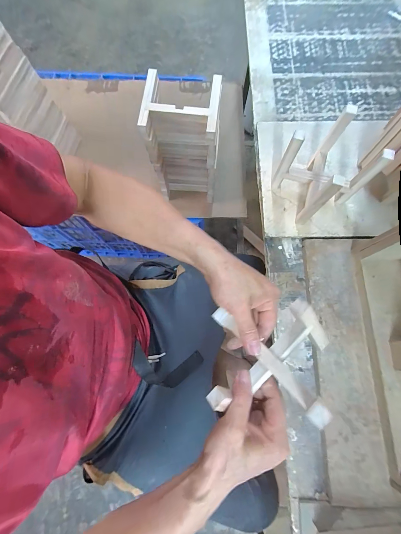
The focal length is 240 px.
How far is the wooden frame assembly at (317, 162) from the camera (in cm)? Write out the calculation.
Edge pixels: (271, 190), (357, 108)
True size ~ 22.7 cm
Size in pixels = sqrt((357 - 271)**2 + (190 - 108)**2) = 119 px
Depth = focal length * true size / size in pixels = 240 * 22.7 / 119 = 45.8 cm
